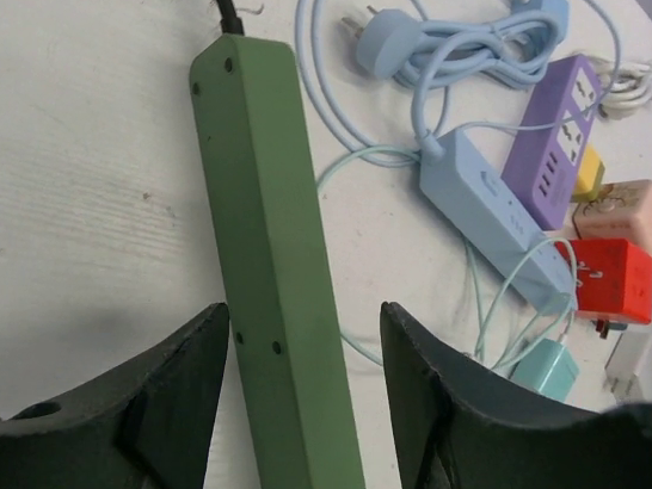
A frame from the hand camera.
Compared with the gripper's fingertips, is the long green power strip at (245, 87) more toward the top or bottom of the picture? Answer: Top.
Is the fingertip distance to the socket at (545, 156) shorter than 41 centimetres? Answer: Yes.
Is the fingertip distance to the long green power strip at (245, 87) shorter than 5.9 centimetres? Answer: No.
